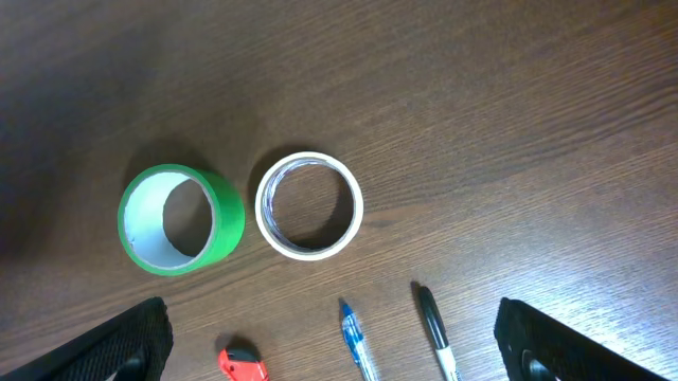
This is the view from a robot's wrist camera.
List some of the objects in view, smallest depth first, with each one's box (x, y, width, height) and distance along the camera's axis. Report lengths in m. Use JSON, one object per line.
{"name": "black and white pen", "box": [416, 286, 46, 95], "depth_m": 0.283}
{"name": "white tape roll", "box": [255, 151, 108, 110], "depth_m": 0.291}
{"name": "green tape roll", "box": [118, 164, 127, 112], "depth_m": 0.294}
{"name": "blue pen", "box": [342, 303, 37, 78], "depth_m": 0.294}

